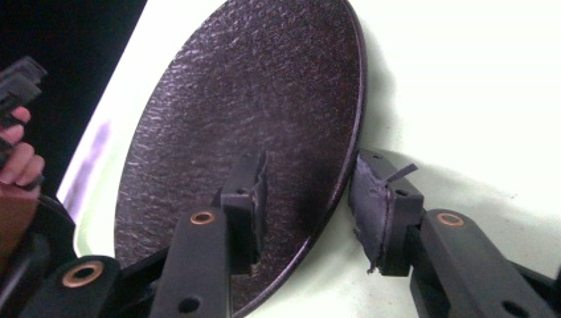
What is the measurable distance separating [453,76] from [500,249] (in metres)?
0.07

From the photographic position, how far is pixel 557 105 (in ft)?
0.29

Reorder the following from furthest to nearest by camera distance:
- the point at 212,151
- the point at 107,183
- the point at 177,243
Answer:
the point at 107,183 > the point at 212,151 > the point at 177,243

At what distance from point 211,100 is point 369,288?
0.518 ft

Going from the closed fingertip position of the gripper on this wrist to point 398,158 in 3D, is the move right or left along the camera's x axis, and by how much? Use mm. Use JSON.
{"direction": "right", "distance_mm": 39}

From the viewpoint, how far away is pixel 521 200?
0.285 ft

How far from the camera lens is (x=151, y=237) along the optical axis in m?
0.19

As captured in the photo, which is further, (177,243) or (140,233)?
(140,233)

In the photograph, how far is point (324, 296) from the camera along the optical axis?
118 millimetres

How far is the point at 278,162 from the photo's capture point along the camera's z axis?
0.13 metres

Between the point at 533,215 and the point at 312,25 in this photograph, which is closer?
the point at 533,215

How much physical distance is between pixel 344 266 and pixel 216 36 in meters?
0.18

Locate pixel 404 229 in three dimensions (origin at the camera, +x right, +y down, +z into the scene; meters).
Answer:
(0.031, 0.018, 0.071)

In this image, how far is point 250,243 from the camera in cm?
7.7

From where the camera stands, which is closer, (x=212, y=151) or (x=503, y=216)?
(x=503, y=216)

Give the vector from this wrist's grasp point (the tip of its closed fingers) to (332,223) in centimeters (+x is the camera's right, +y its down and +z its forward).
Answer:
(1.4, 2.2, 1.3)

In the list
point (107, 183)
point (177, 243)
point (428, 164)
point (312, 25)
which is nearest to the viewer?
point (177, 243)

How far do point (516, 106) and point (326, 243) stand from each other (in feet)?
0.28

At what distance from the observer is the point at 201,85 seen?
0.712ft

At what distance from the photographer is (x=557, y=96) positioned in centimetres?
8.9

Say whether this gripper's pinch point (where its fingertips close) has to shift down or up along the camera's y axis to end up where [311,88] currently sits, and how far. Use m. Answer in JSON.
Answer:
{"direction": "up", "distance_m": 0.038}

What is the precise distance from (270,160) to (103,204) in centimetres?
26.5

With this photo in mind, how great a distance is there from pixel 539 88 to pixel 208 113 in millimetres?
175

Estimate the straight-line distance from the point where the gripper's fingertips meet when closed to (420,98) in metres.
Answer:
0.06

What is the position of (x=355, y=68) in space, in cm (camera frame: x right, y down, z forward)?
(2.6, -3.1, 9.8)

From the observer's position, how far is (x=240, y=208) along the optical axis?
0.246 ft

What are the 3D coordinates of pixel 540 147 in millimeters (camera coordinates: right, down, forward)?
(80, -3, 88)
